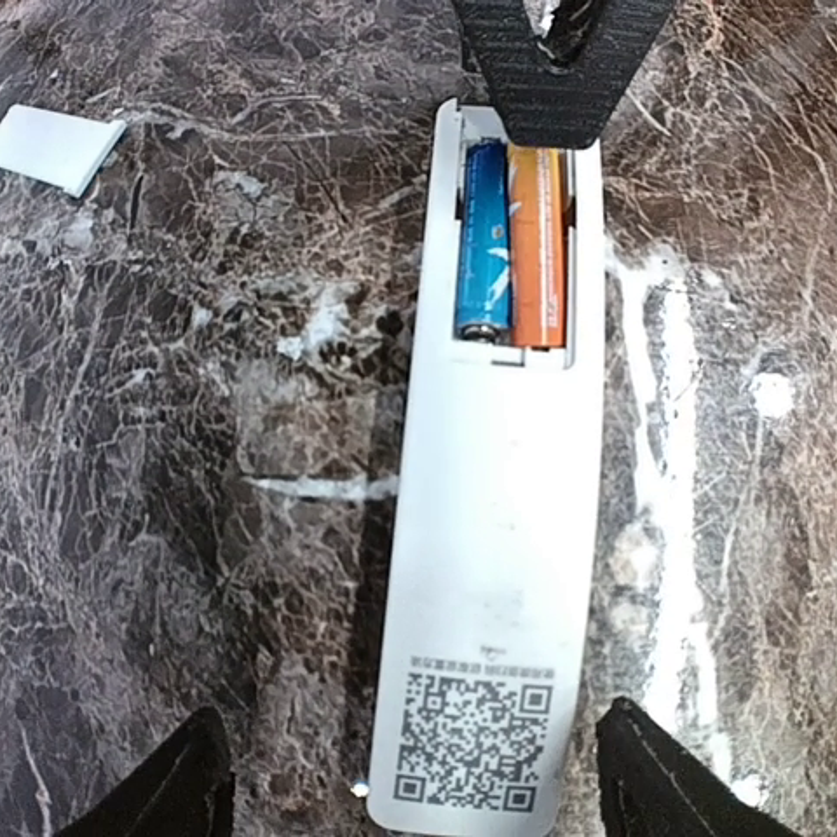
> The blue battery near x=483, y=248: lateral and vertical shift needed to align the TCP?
right: 0.013 m, up: 0.072 m
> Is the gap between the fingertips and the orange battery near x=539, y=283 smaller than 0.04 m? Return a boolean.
false
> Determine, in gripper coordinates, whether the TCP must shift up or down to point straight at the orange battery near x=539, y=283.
up
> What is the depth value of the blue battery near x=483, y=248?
about 0.110 m
